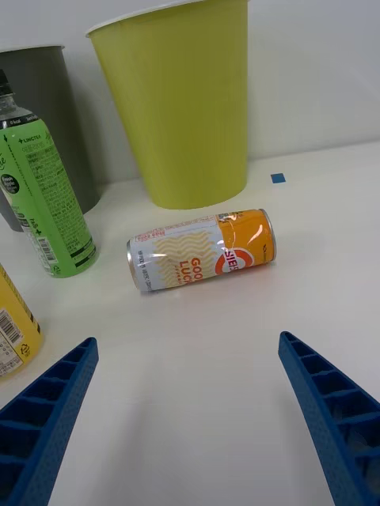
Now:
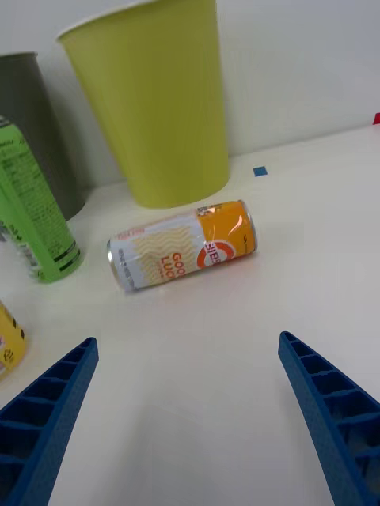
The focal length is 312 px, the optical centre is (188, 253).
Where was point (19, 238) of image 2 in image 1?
[38, 232]
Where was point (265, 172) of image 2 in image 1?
[283, 179]
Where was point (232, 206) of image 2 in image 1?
[253, 215]
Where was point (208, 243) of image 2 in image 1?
[228, 250]
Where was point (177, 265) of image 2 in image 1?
[195, 270]
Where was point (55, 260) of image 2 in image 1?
[71, 256]
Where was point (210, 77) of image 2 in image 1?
[236, 82]
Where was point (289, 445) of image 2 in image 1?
[305, 461]
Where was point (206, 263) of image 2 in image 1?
[224, 270]
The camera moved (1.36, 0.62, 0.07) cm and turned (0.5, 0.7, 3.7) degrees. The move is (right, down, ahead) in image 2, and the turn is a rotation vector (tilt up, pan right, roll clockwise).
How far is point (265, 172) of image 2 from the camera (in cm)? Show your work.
Same point in image 1: (283, 179)
Lens distortion: small
With the camera's turn undone = (283, 179) rotated by (-0.5, -0.7, -3.7) degrees = (274, 176)
Shift in x = 274 - 265 = 9 px, too small to triangulate
Depth by eye ≈ 47.4 cm
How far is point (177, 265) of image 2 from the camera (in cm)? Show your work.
Same point in image 1: (195, 270)
Lens distortion: small
With the camera's turn undone = (195, 270) rotated by (-0.5, -0.7, -3.7) degrees = (192, 272)
Shift in x = 192 - 177 = 15 px
Pixels from centre = 192 - 188 = 4 px
Depth = (focal length * move right - pixels from centre * move ahead) / shift = (312 * 1.36 - 4 * 0.07) / 15 = (424.32 - 0.28) / 15 = 424.04 / 15 = 28.3 cm
